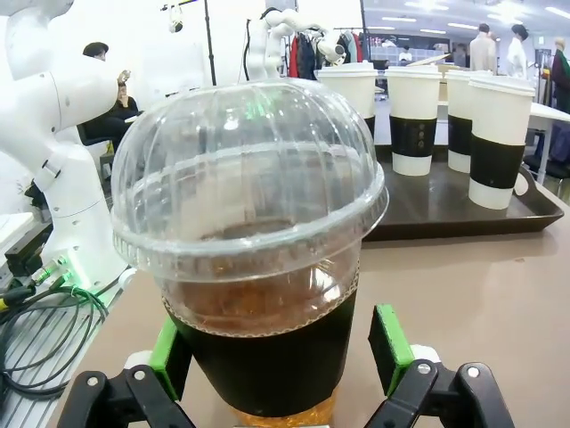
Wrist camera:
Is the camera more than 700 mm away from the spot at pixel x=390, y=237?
Nope
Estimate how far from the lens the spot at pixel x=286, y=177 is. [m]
0.073 m
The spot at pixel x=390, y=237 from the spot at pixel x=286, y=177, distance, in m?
0.277 m
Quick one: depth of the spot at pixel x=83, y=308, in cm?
46.5 cm
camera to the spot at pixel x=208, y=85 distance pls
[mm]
2207 mm
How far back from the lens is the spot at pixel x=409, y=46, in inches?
172.2 in
